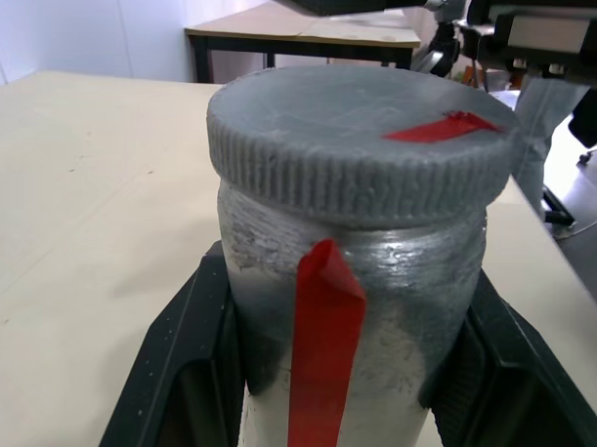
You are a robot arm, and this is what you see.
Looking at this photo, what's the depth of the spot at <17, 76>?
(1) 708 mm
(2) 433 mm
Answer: 1
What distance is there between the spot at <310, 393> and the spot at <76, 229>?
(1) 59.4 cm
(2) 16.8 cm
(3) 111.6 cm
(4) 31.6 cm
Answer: 4
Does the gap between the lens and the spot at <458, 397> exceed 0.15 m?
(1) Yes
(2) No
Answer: 2
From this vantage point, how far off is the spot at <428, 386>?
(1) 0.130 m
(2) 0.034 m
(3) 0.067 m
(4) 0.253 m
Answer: 3
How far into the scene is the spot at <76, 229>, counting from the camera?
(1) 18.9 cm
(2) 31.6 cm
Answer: 2
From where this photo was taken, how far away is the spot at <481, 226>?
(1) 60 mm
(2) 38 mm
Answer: 1
